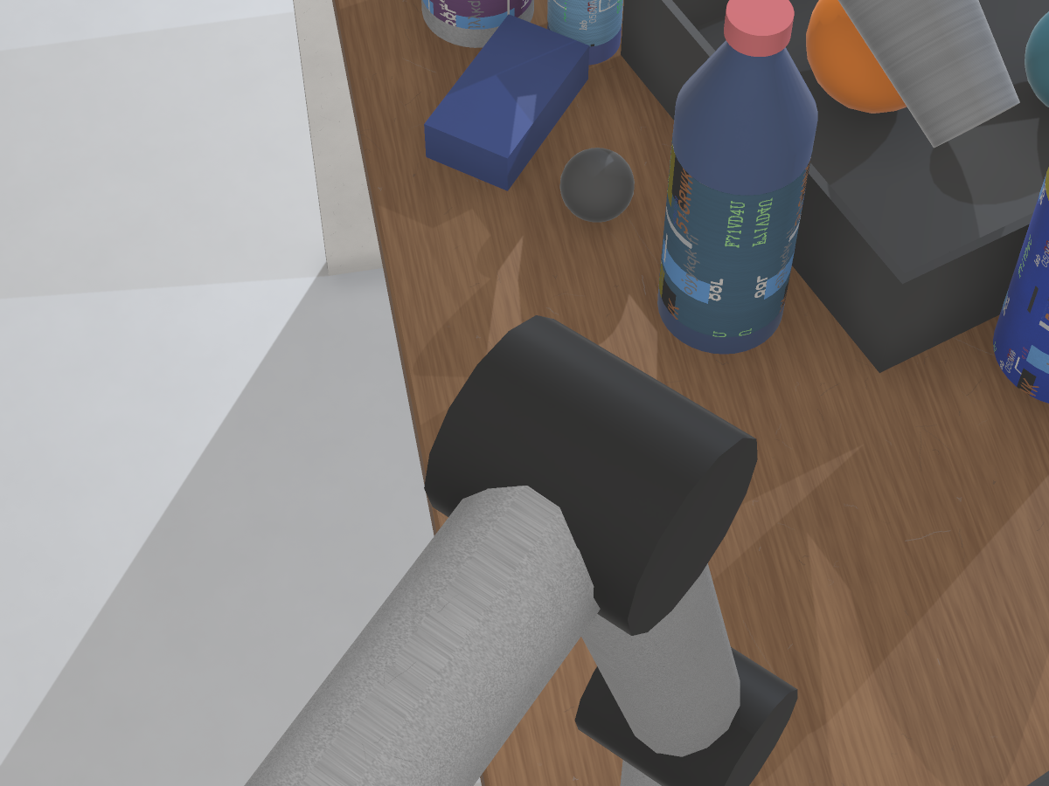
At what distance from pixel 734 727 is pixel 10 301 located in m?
1.518

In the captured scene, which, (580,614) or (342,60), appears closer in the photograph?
(580,614)

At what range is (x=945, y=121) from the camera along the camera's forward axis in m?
1.017

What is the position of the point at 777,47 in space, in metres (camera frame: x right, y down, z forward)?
(0.112, -0.153, 0.883)

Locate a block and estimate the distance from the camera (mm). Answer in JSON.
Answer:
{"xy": [507, 102], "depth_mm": 1102}

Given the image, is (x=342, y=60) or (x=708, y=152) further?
(x=342, y=60)

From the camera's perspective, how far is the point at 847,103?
110.4 centimetres

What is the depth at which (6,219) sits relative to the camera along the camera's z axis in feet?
7.008

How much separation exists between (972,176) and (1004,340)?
0.427 ft

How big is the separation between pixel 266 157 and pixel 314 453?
39.4 cm

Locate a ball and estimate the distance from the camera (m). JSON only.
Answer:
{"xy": [597, 184], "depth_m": 1.057}

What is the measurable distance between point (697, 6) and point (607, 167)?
15.2 centimetres

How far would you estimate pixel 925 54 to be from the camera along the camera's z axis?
1.010m

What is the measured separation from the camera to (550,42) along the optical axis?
112.8cm

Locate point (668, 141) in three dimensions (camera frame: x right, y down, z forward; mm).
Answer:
(81, -141, 1122)

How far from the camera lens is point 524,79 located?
43.77 inches

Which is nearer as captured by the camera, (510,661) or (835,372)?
(510,661)

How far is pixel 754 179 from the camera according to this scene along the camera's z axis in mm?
925

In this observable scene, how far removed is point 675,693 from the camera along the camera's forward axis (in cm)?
62.0
